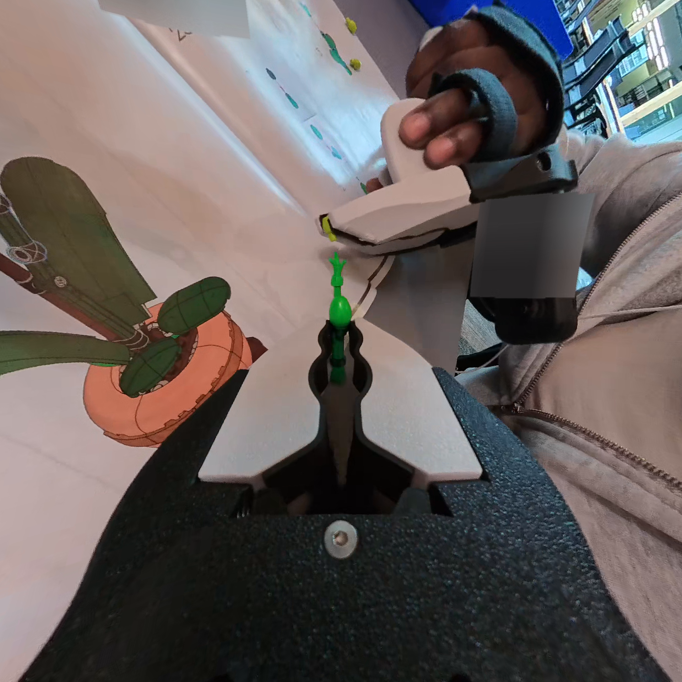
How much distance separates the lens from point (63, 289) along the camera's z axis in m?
0.088

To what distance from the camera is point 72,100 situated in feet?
0.324

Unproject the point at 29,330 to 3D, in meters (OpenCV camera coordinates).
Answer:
(-0.089, -0.003, 0.082)

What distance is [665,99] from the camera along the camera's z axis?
3.998 meters

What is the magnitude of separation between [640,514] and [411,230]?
20.2 cm

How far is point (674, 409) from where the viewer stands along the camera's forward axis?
18.1 cm

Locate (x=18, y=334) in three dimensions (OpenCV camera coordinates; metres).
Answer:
(-0.091, -0.002, 0.080)

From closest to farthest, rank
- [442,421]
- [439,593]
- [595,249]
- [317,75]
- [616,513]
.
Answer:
[439,593]
[442,421]
[616,513]
[317,75]
[595,249]

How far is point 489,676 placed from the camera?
0.036 meters

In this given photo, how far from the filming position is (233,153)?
13.6cm

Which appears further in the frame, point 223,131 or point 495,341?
point 495,341

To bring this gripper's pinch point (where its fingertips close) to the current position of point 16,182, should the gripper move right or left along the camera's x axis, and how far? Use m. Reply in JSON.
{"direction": "left", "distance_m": 0.098}

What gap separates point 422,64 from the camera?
14.3 cm

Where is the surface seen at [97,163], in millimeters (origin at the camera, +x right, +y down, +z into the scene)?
(-85, -62, 100)

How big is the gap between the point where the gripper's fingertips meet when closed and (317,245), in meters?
0.046

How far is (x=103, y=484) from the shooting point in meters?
0.084

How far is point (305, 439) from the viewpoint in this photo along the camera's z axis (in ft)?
0.234

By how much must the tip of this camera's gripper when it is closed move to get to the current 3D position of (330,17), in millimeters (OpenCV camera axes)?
(-8, -239, 75)

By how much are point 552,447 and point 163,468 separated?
0.243 meters

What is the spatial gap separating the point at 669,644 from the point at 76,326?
28.7 centimetres

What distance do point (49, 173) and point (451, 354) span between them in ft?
0.743

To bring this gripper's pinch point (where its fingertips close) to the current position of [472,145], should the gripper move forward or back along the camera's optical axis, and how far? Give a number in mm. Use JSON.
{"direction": "back", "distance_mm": 25}

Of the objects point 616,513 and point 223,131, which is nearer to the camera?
point 223,131

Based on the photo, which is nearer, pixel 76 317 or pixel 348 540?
pixel 348 540

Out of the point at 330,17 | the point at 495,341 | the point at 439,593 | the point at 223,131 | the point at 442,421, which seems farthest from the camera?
the point at 495,341

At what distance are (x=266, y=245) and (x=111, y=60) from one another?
8.4cm
